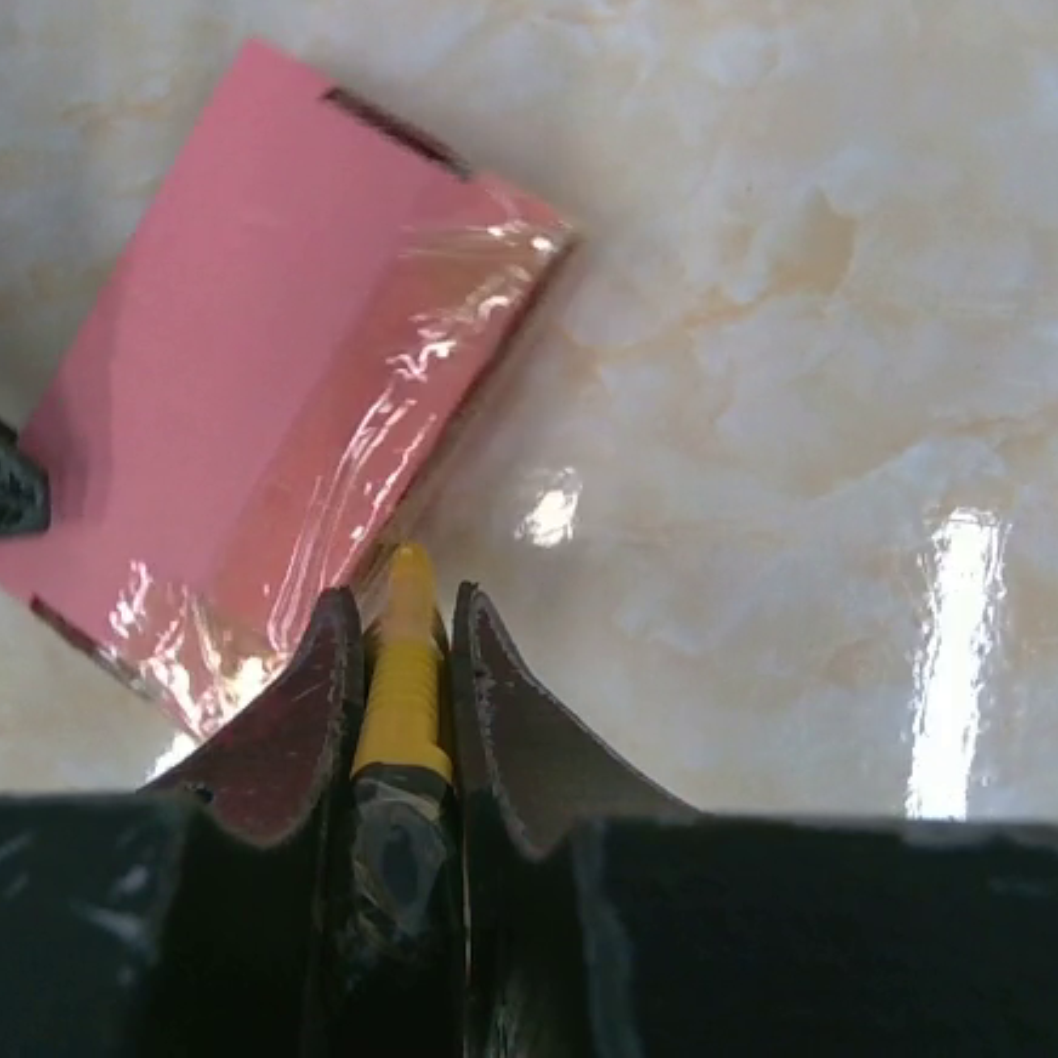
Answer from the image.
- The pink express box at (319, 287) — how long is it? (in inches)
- It comes to about 5.0 inches.
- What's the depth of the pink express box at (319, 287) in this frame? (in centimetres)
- Looks like 18.9 centimetres.
